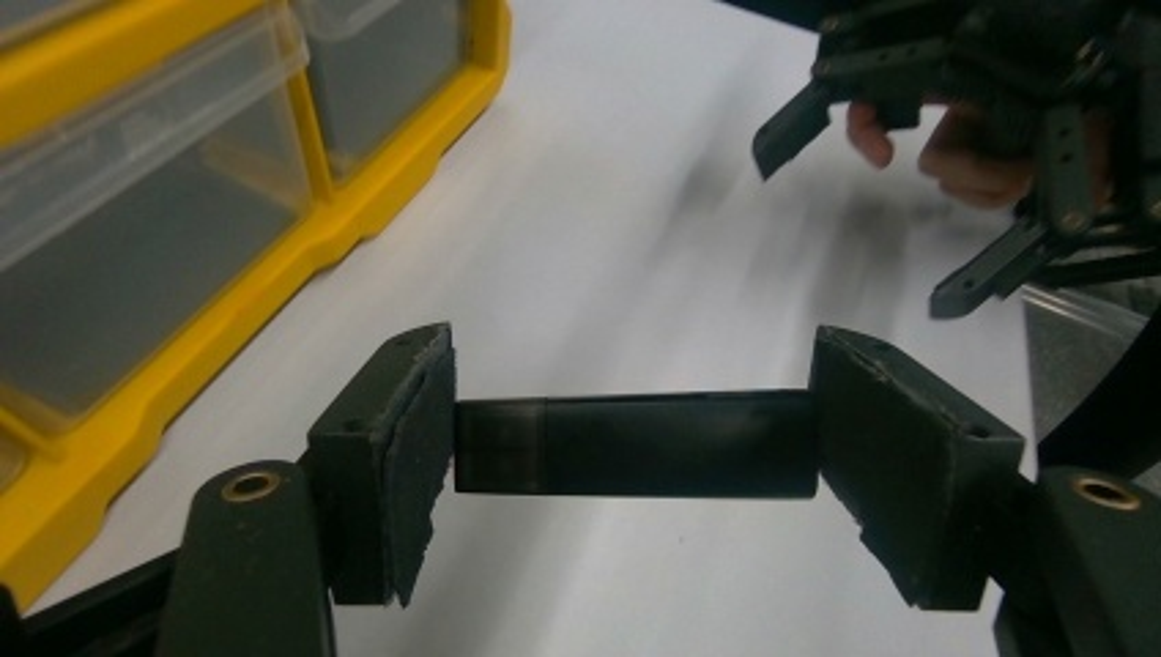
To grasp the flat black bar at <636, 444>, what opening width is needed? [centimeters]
1.5 centimeters.
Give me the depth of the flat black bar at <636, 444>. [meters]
0.084 meters.
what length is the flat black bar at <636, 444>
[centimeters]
5.3 centimeters.
